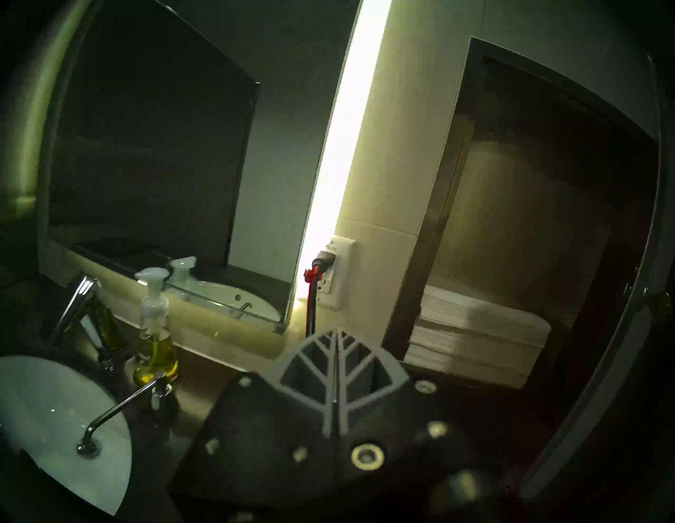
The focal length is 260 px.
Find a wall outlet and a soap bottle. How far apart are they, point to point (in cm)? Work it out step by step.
Wall outlet: pixel (331, 286), depth ≈ 40.9 cm
Soap bottle: pixel (158, 351), depth ≈ 38.4 cm
Difference across the image ≈ 30.5 cm
Depth difference = 40.9 − 38.4 = 2.5 cm
Distance = √(difference across the image² + depth difference²) = √(30.5² + 2.5²) = 30.6 cm
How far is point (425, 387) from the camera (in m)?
0.076
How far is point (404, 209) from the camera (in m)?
0.371
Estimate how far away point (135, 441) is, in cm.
29.1
